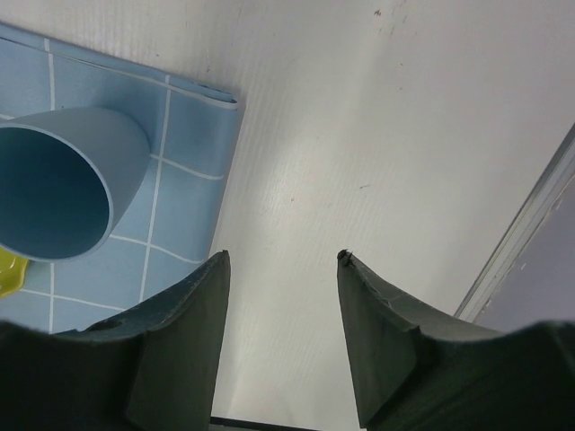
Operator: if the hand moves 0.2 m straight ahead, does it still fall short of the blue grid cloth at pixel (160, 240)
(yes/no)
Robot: No
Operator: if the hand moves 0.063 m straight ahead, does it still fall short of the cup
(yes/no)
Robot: Yes
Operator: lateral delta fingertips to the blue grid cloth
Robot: With respect to the gripper tips, the lateral displacement of the blue grid cloth is 0.109 m to the left.
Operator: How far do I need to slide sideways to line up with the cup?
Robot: In the left-right direction, the cup is displaced from the claw by 0.148 m to the left.
